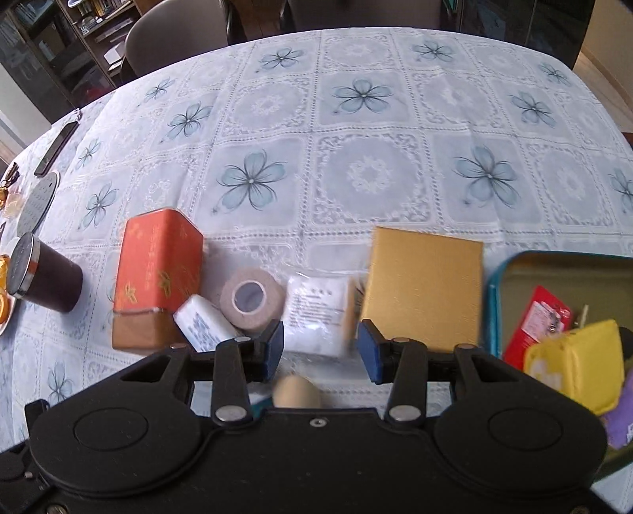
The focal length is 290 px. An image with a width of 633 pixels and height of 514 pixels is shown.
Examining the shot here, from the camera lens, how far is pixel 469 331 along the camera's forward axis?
182mm

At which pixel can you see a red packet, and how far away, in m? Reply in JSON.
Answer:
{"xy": [538, 324], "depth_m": 0.202}

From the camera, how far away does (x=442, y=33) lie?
0.399m

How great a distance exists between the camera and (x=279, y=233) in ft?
0.904

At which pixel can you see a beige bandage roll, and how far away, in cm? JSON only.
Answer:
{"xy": [253, 301], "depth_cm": 22.9}

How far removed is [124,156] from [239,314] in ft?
1.174

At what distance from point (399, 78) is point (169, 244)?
0.359 metres

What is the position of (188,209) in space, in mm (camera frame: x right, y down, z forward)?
(-146, -54, 306)

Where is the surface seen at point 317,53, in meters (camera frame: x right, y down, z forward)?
(-0.002, -0.335, 0.401)

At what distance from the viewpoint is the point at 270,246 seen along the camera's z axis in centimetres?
27.2

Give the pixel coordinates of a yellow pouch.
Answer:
[574,364]

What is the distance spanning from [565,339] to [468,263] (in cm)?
9.5

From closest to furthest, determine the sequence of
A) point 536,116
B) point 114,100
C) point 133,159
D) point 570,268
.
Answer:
point 570,268 → point 536,116 → point 133,159 → point 114,100

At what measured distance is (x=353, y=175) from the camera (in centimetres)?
29.0

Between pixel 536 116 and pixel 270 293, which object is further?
pixel 536 116

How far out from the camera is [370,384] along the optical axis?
0.212m

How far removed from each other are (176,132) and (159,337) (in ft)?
1.043

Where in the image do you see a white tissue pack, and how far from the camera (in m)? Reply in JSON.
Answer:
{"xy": [202, 324], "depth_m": 0.196}

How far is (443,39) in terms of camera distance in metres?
0.388

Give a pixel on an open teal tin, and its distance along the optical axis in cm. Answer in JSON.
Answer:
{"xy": [554, 254], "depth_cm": 19.5}

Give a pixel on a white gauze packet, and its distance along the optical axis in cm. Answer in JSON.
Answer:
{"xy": [317, 316], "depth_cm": 21.1}

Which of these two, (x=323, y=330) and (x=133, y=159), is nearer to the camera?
(x=323, y=330)

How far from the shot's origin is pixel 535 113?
0.972 feet
